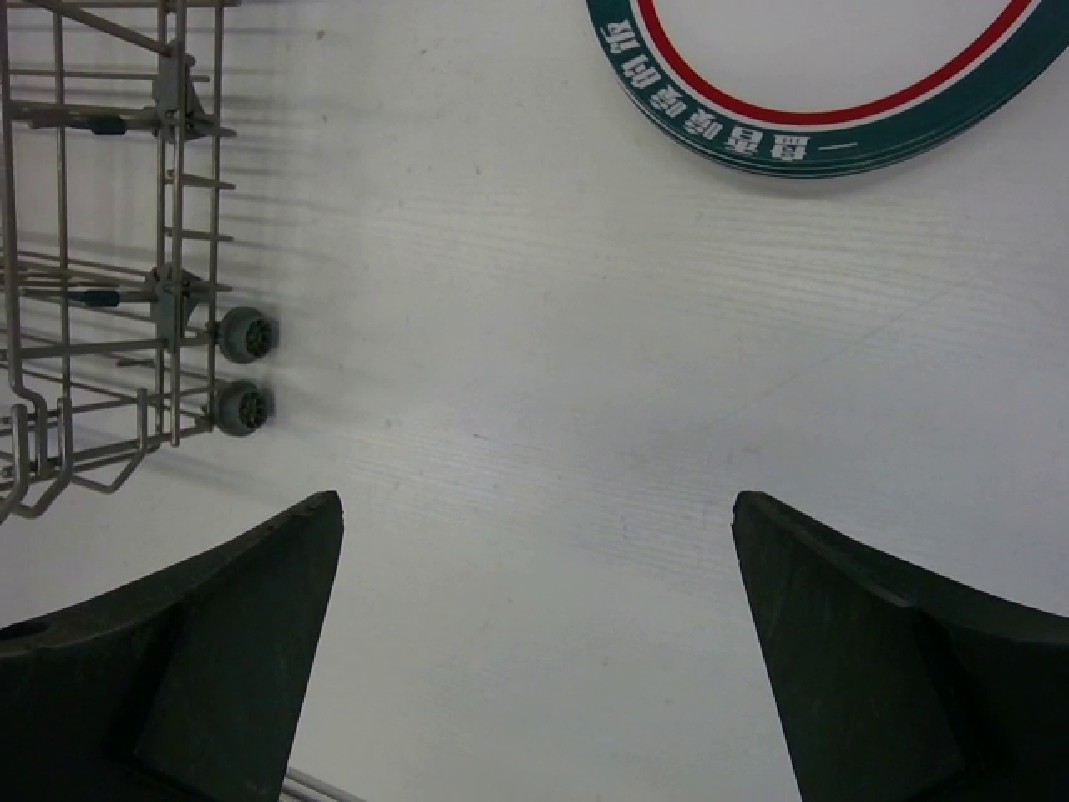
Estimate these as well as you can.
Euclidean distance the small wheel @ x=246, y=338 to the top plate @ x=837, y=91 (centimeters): 34.1
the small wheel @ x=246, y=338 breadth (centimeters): 3.6
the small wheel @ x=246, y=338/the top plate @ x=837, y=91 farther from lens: small wheel
